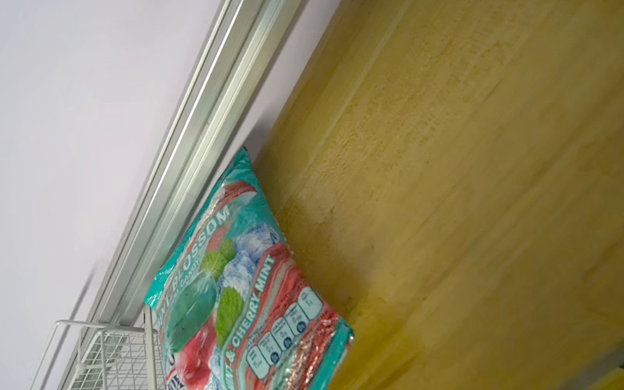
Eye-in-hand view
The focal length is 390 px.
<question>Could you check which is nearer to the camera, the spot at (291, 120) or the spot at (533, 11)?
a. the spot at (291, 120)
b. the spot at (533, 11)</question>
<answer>b</answer>
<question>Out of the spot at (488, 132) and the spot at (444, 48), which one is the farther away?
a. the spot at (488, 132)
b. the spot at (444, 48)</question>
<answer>b</answer>
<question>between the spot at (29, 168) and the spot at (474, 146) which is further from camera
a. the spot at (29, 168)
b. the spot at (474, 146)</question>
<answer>a</answer>
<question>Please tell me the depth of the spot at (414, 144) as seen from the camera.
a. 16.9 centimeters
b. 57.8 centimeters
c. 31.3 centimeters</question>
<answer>a</answer>
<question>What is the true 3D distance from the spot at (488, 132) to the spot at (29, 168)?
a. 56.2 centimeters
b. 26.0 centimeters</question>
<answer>b</answer>
